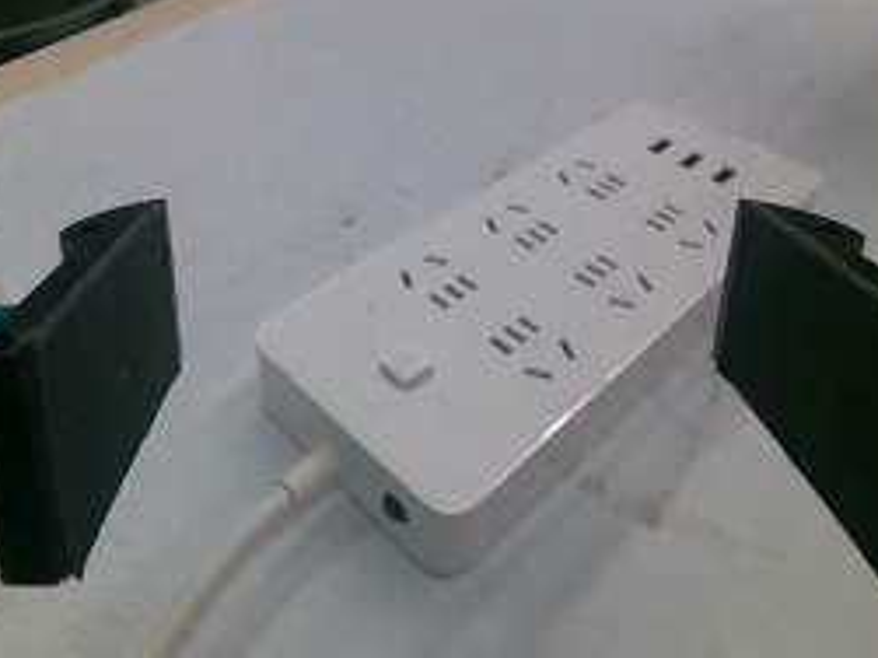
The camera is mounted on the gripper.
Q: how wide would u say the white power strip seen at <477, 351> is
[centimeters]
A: I'd put it at 8.7 centimeters.
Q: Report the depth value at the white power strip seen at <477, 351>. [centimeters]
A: 22.4 centimeters, roughly.
